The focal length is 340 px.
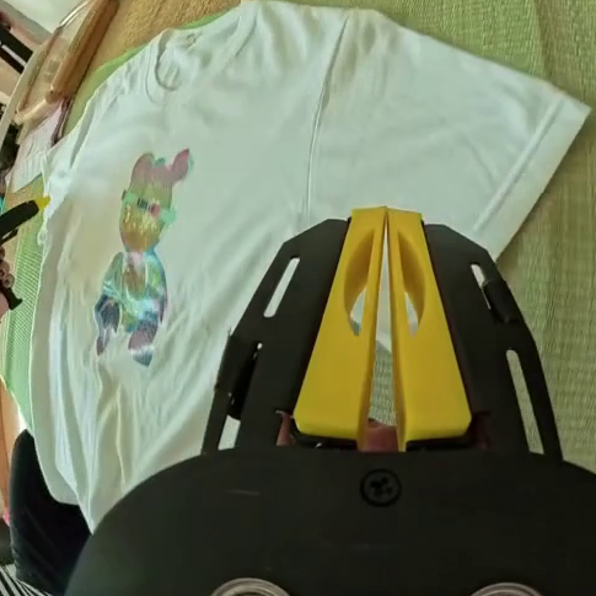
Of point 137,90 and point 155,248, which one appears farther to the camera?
point 137,90

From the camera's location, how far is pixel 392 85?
24.0 cm

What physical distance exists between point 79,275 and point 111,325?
5.20 inches

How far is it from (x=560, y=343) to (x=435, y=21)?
0.940 feet

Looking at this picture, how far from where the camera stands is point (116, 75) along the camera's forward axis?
51.6 centimetres

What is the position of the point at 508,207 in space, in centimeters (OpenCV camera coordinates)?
(13.5, -5.6, 18.9)

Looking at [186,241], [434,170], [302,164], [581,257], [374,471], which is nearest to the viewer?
[374,471]

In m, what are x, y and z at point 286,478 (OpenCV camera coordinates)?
(-0.003, 0.030, 0.055)

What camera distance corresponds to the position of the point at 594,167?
15.6cm

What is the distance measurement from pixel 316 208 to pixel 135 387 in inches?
11.49

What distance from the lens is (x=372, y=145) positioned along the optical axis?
247mm

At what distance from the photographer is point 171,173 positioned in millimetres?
381

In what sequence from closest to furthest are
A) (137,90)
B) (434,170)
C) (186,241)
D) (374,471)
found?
(374,471) → (434,170) → (186,241) → (137,90)

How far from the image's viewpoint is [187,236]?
13.89 inches

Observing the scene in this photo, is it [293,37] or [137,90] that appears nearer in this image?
[293,37]

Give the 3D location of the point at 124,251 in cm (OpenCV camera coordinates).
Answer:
(-22.2, -4.9, 41.9)

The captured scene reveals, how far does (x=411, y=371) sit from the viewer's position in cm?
7.0

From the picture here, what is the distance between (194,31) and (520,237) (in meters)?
0.51

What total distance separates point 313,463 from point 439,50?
30.2 cm

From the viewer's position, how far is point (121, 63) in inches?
21.08

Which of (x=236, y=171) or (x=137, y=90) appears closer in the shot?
(x=236, y=171)

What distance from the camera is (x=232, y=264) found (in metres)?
0.31

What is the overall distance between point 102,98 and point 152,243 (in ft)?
1.25
